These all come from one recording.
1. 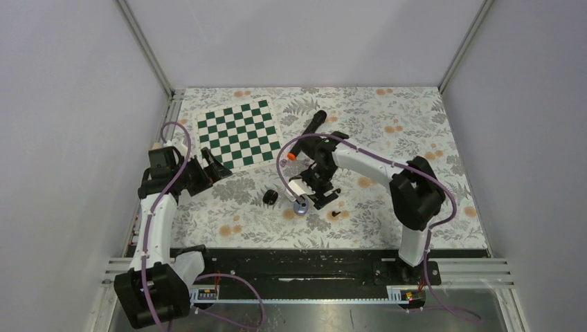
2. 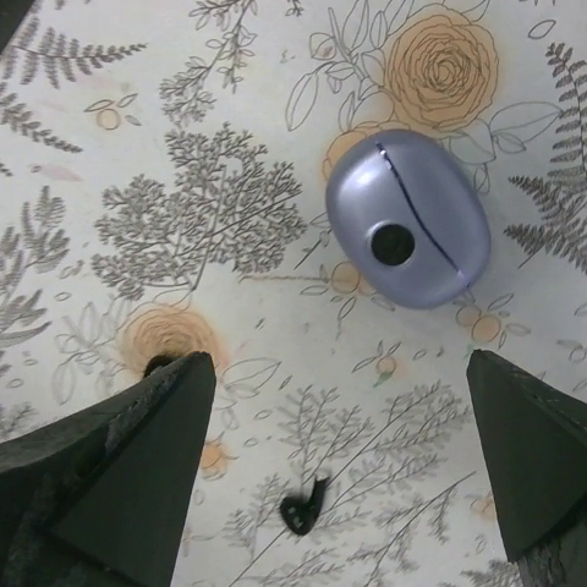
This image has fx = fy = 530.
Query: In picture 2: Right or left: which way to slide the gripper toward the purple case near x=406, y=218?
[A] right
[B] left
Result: A
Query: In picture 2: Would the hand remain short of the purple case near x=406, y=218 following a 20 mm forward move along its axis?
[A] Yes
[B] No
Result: A
